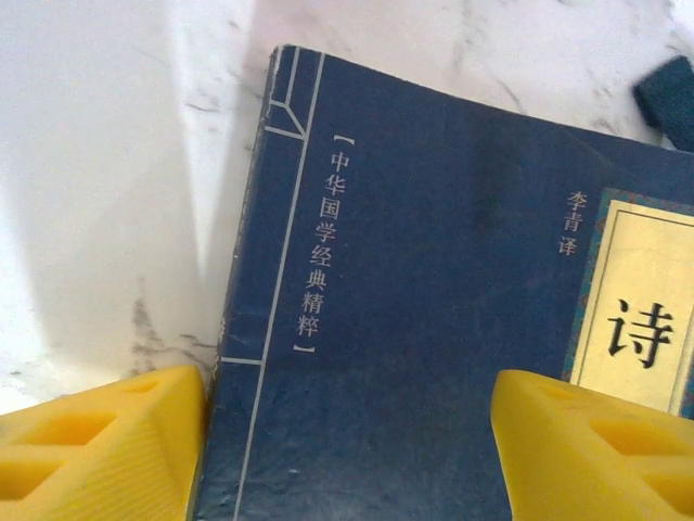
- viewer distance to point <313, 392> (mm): 92
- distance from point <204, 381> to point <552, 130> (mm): 101
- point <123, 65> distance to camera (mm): 87
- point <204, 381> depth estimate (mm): 94
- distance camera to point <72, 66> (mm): 84
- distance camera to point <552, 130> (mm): 103
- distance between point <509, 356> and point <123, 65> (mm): 108
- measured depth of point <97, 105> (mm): 86
